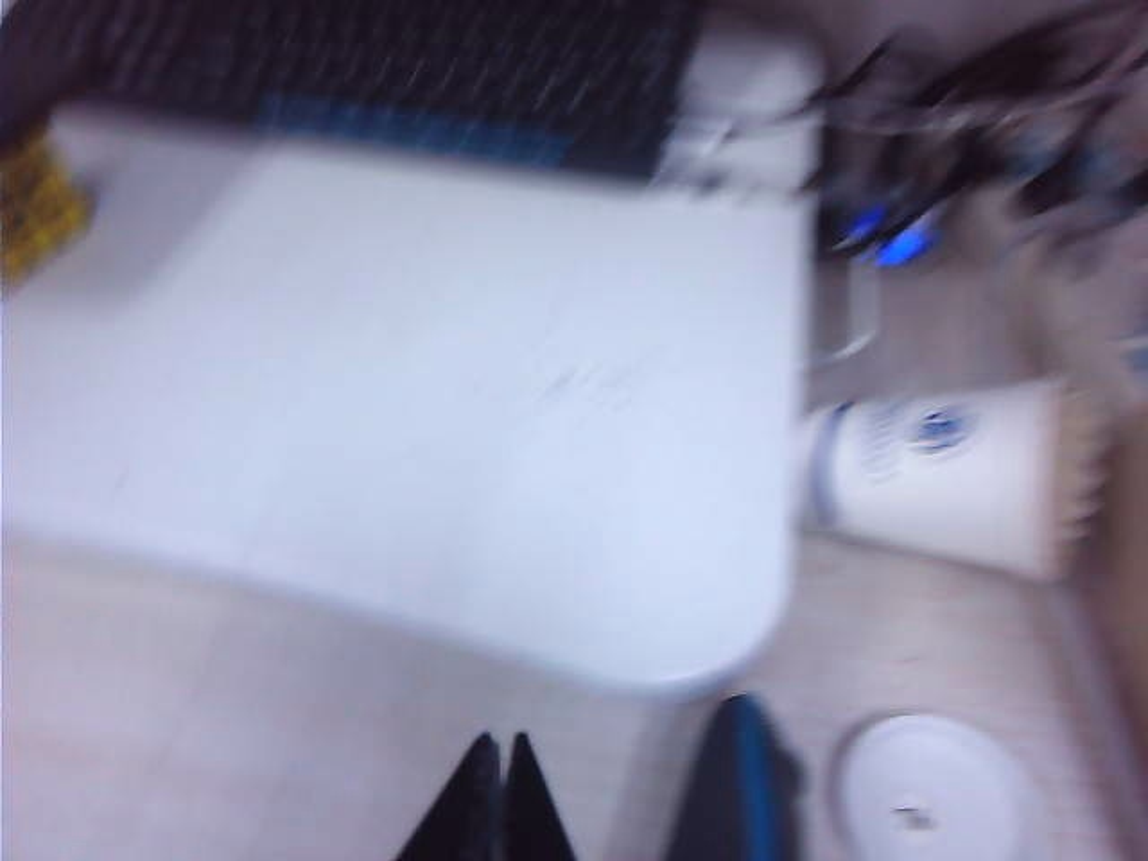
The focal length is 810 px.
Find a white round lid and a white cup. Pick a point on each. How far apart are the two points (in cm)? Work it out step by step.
White round lid: at (922, 790), depth ≈ 29.6 cm
White cup: at (942, 474), depth ≈ 30.4 cm
Difference in the image plane ≈ 11.4 cm
Depth difference = 30.4 - 29.6 = 0.8 cm
Distance = √(difference in the image plane² + depth difference²) = √(11.4² + 0.8²) = 11.4 cm
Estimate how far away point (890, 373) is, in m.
0.423
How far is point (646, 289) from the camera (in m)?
0.394
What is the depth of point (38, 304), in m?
0.395
